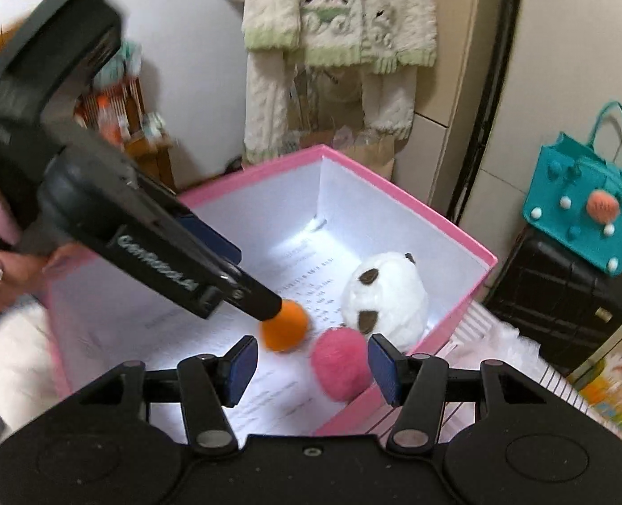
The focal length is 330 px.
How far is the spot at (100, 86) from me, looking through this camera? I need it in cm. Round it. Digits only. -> 83
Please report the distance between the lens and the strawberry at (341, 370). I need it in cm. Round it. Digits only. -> 23
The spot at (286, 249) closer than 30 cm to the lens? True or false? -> false
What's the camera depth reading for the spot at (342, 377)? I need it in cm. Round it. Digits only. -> 23
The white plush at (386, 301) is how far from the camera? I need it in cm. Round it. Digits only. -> 25
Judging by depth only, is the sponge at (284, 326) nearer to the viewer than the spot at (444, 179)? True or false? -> true
